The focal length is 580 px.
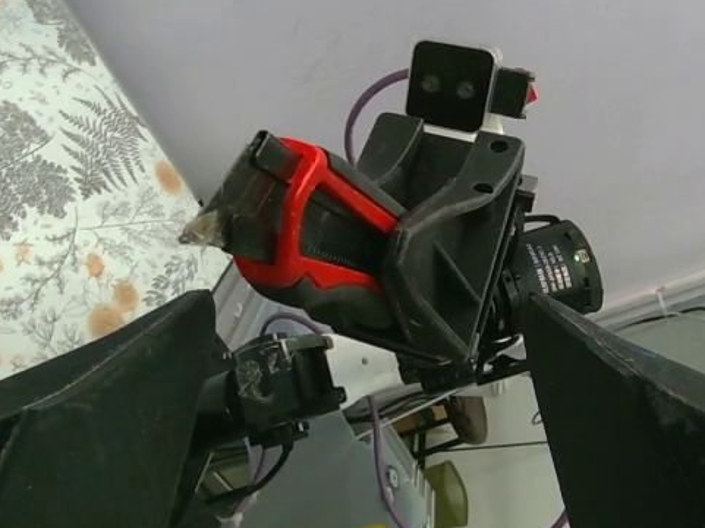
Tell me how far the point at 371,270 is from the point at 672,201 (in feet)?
2.103

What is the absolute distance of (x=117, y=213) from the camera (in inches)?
21.74

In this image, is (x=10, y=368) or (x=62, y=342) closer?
(x=10, y=368)

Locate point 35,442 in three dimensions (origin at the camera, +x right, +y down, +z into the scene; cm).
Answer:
(-4.0, 2.2, 7.4)

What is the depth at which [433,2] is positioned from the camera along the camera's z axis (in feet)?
1.927

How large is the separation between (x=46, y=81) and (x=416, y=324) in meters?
0.494

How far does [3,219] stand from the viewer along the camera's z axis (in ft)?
1.435

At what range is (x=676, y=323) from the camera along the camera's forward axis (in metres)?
0.714

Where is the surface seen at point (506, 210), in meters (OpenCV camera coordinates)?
(0.063, -0.022, 0.232)

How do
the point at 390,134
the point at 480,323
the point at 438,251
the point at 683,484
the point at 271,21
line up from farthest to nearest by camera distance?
the point at 271,21, the point at 390,134, the point at 480,323, the point at 438,251, the point at 683,484

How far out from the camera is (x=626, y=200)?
0.672 metres

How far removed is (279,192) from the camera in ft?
0.298

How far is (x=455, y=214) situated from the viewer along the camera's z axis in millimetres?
192

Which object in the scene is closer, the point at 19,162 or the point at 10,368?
the point at 10,368

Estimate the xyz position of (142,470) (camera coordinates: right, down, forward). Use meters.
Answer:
(-0.038, 0.037, 0.107)

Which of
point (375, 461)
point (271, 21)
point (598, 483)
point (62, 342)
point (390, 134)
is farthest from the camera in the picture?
point (375, 461)

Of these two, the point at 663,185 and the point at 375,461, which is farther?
the point at 375,461

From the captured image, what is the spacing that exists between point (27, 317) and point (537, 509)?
8.817 feet

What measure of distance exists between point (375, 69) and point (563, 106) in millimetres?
214

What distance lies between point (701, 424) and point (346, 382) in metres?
0.427

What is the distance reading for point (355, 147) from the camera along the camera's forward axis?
68.0 centimetres

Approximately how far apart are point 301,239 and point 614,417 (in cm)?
6.1

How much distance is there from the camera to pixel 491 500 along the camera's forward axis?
107.99 inches
